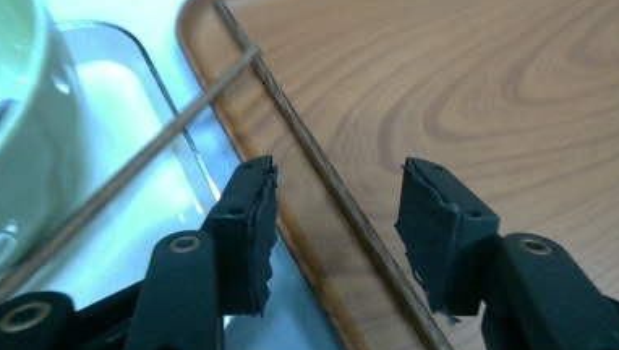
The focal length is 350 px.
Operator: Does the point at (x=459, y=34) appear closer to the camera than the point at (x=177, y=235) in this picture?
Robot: nope
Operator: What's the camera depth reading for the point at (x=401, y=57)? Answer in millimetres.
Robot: Roughly 175 mm from the viewpoint.
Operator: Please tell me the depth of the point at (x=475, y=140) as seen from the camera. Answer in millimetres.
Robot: I'd say 158 mm.
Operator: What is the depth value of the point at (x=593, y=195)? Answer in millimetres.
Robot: Looks like 151 mm.
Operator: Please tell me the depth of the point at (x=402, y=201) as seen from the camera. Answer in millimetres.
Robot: Estimated at 102 mm.
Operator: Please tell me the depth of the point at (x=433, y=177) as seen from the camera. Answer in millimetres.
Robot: Around 91 mm.
